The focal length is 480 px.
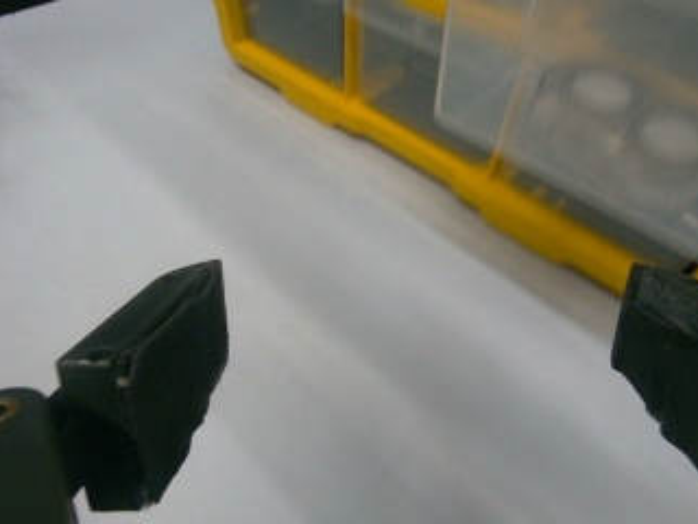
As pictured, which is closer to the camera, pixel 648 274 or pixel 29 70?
pixel 648 274

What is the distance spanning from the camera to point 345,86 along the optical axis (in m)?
0.334

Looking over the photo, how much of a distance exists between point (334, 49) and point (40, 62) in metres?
0.269

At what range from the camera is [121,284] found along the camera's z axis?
272 mm

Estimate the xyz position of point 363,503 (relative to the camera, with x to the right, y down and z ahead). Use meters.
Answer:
(0.006, 0.104, 0.203)

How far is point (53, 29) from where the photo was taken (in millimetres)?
451

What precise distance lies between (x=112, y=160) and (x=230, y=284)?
0.144 m

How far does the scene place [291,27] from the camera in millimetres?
347

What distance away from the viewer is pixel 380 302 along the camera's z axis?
26.7 cm

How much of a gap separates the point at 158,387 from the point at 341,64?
30.5cm

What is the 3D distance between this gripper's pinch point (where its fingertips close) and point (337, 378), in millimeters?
138

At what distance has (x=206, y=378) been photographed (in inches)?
3.32

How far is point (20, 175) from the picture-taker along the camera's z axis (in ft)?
1.073

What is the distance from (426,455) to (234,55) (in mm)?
342

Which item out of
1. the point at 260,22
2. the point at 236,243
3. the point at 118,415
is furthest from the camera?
the point at 260,22

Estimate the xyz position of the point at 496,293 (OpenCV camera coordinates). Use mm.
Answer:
(85, 18, 271)

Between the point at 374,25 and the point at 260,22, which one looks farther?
the point at 260,22

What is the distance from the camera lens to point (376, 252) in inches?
11.38

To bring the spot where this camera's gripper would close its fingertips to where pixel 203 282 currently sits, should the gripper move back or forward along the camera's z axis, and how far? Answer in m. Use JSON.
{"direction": "back", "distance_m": 0.026}

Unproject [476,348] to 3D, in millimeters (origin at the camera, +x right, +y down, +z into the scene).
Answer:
(68, 46, 249)

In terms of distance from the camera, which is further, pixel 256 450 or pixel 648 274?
pixel 256 450

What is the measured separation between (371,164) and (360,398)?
17.3cm

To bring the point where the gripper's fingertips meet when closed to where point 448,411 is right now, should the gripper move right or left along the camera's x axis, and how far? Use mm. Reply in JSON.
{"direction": "right", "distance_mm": 34}

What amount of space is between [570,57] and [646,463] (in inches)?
7.47

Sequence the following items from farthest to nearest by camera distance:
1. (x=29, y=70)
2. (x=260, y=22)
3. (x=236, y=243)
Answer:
(x=29, y=70), (x=260, y=22), (x=236, y=243)

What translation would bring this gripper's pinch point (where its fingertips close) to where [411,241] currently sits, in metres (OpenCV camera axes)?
(0.025, -0.019, 0.183)

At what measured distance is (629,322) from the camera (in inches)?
3.42
